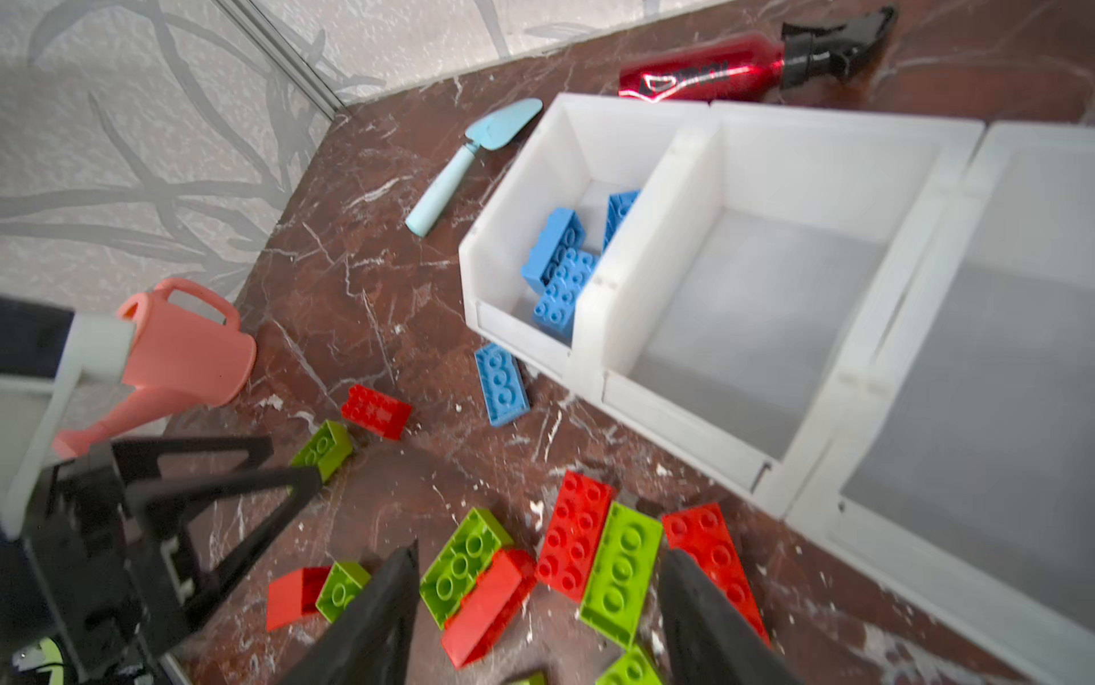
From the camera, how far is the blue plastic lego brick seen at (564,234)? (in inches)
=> ~12.4 inches.
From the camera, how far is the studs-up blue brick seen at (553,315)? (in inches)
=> ~11.7 inches.
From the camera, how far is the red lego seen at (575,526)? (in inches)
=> ~9.3 inches.
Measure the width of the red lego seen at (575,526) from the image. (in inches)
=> ~1.2 inches.
